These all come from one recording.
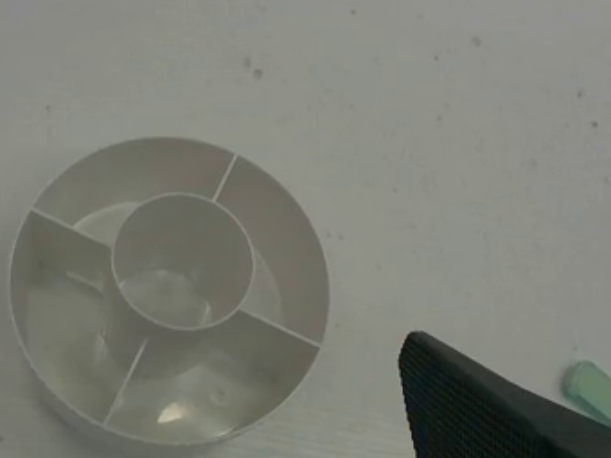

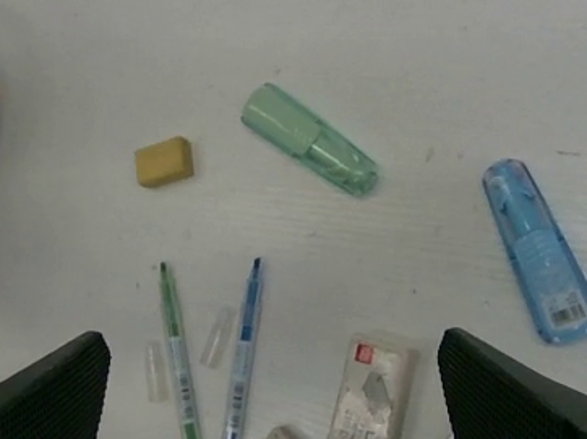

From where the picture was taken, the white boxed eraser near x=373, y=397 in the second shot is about 29.1 cm away.
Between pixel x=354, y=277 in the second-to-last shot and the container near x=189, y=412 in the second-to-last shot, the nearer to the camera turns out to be the container near x=189, y=412 in the second-to-last shot.
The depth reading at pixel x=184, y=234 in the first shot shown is 30.7 cm.
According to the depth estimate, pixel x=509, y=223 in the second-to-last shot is 49.8 cm from the camera.
